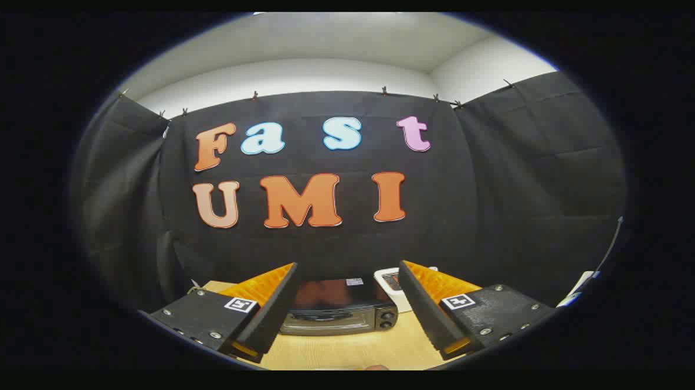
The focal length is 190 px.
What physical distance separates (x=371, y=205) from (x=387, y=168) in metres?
0.266

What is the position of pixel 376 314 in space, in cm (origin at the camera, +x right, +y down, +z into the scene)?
(9.6, 45.0, 50.7)

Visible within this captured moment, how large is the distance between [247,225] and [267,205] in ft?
0.595

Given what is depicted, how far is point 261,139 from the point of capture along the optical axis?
3.436 feet

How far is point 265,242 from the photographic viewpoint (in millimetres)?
977

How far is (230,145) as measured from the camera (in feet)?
3.339

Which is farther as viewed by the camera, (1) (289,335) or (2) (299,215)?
(2) (299,215)

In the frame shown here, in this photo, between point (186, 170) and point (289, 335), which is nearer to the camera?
point (289, 335)

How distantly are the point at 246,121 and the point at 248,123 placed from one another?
34mm

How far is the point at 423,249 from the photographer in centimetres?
106.9

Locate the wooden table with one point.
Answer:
(349, 349)

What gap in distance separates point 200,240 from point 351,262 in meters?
0.959

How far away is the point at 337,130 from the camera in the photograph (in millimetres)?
1104

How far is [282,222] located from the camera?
100.0 centimetres

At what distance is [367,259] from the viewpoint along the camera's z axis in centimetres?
102.4

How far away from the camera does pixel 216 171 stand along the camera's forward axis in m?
0.987

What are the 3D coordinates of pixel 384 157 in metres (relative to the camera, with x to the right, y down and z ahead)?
(0.220, -0.256, 1.115)
